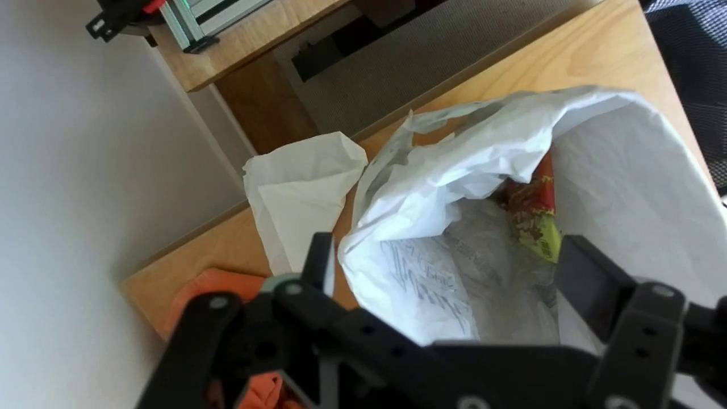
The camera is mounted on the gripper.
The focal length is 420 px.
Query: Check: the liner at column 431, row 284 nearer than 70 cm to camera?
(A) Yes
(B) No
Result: A
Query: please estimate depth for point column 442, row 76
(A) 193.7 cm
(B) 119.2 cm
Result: B
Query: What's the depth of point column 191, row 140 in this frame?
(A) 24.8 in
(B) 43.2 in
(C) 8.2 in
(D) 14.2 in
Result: B
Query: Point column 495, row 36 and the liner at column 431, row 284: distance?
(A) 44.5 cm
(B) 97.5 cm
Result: B
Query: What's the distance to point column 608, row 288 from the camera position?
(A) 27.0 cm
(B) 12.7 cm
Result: B
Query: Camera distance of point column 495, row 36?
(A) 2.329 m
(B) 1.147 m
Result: B
